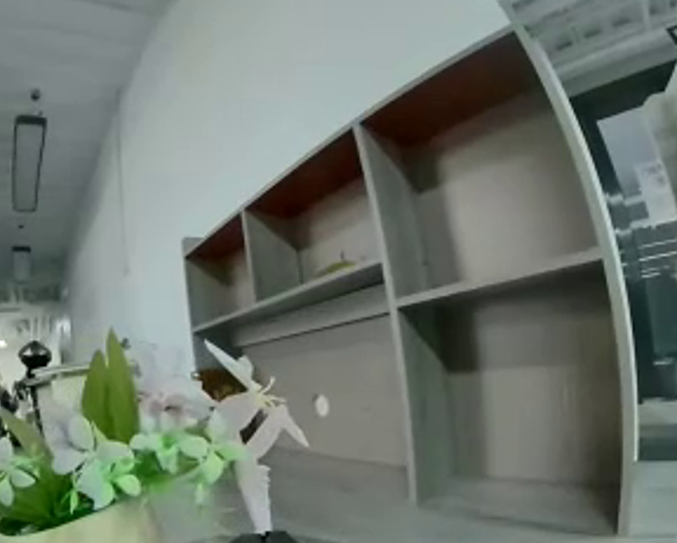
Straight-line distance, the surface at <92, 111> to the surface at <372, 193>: 273.0 cm.
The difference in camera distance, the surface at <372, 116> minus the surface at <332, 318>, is -18.5 cm.
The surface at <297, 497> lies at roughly 48.4 cm from the camera.
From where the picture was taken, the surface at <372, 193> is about 53.4 cm away.
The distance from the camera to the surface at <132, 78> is 199.7 cm.
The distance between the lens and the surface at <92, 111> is 223.6 cm.
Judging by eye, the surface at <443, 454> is 49.6 cm from the camera.
